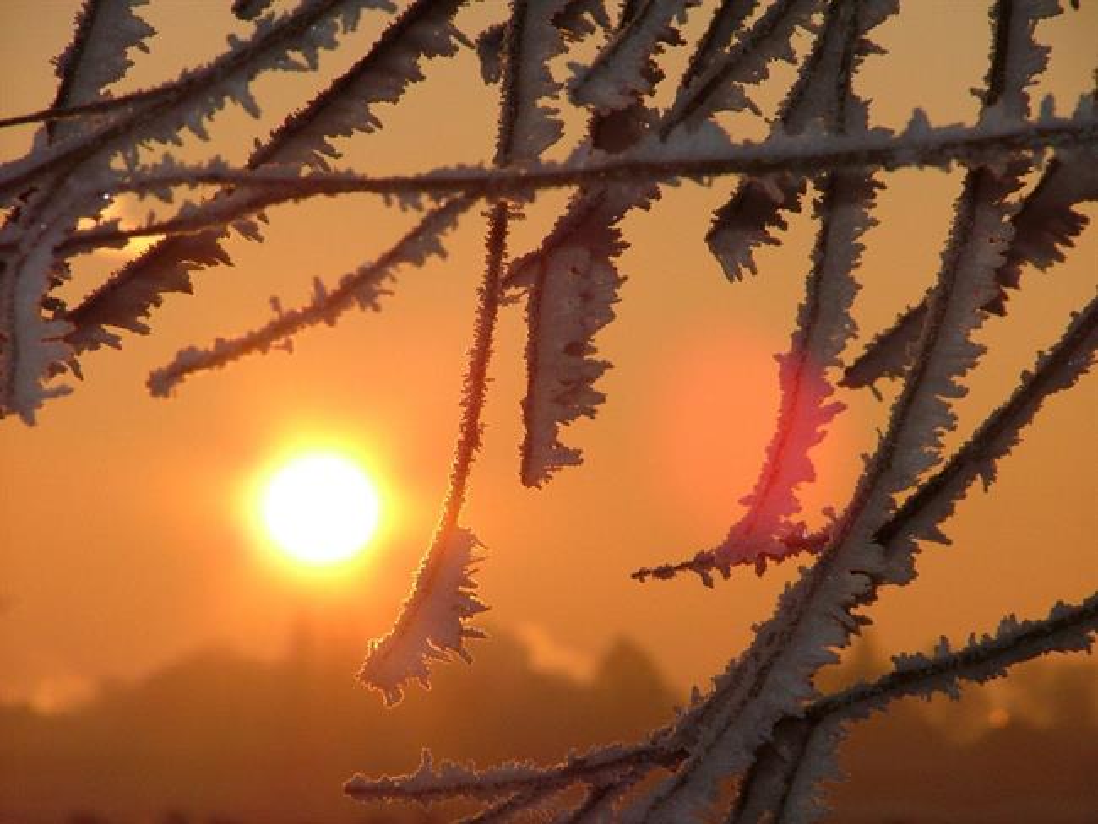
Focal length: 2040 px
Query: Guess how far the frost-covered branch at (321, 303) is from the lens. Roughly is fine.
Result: 0.50 m.
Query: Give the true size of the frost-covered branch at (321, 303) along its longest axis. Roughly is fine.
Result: 0.09 m.
